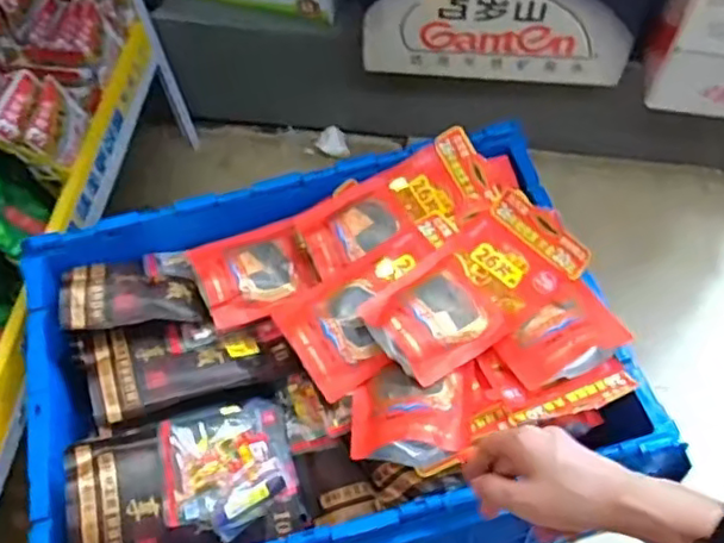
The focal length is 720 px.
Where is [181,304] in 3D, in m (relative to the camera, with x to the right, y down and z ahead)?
(-0.197, 0.036, 0.780)

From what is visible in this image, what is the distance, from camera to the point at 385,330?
0.691 meters

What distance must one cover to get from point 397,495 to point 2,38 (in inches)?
31.02

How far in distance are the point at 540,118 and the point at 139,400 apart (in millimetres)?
1026

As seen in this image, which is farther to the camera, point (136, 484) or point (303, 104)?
point (303, 104)

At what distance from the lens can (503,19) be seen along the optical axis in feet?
3.123

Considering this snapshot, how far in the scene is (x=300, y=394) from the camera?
0.747 m

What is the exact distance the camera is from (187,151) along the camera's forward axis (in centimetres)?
134.7

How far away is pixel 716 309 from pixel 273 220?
2.645ft

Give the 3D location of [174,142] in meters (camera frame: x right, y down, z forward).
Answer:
(-0.359, -0.248, 1.370)

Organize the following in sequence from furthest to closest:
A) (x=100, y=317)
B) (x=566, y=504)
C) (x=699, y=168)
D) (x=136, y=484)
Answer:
(x=699, y=168) > (x=100, y=317) > (x=136, y=484) > (x=566, y=504)

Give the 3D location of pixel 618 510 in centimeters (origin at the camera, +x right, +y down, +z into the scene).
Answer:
(16.4, 15.3, 45.8)

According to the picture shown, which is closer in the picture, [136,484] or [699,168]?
[136,484]

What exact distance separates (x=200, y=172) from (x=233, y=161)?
0.226 ft

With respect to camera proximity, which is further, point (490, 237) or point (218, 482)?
point (490, 237)

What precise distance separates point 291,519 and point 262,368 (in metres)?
0.156

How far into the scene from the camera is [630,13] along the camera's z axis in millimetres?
929

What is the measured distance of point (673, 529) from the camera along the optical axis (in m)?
0.437

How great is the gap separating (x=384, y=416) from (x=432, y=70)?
0.579m

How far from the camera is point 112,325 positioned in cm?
75.8

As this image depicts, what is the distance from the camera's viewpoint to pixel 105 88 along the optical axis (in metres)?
1.029

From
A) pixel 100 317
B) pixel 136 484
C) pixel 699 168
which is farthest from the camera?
pixel 699 168

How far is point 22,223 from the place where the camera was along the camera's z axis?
0.885 metres
